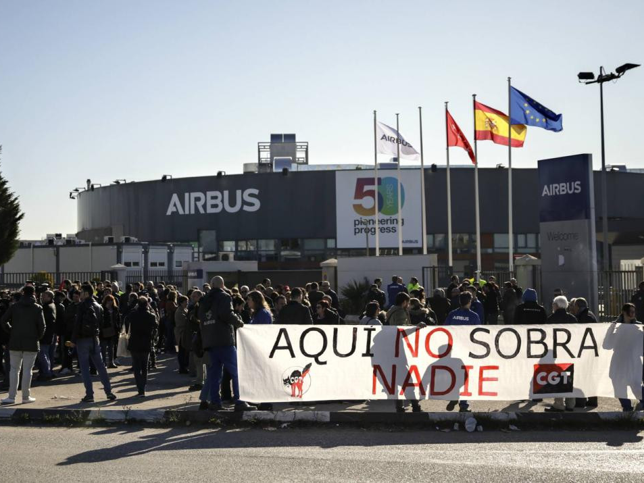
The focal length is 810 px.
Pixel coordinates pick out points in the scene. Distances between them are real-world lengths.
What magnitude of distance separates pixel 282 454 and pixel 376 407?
9.86 feet

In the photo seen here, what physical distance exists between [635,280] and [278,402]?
1405cm

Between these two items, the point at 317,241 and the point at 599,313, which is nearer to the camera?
the point at 599,313

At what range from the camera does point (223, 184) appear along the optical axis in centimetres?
6615

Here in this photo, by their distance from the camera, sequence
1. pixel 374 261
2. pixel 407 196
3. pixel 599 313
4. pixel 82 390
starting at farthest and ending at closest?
pixel 407 196, pixel 374 261, pixel 599 313, pixel 82 390

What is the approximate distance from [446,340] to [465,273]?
71.3ft

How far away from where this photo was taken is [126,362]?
61.0 feet

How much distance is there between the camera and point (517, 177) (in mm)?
64395

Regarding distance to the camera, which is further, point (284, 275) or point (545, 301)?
point (284, 275)

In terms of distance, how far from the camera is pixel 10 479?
7.58 meters

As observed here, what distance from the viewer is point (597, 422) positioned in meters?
10.6

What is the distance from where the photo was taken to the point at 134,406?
11731mm

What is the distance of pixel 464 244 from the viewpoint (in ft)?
207

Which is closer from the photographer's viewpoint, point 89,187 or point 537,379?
point 537,379

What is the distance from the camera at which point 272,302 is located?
17.7 meters

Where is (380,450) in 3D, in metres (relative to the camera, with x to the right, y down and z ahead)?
(0.65, 2.33, 9.00)

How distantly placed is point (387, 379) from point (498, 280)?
57.5ft

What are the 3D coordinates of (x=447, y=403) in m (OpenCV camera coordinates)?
(1.86, 2.41, 12.05)

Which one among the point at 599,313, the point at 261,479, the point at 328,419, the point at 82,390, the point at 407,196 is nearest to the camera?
the point at 261,479

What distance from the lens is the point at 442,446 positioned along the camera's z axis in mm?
9230

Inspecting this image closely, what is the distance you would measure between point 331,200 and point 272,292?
151ft

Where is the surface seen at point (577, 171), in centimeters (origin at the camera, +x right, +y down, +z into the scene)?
(691, -188, 2197)

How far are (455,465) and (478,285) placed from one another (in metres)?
14.7
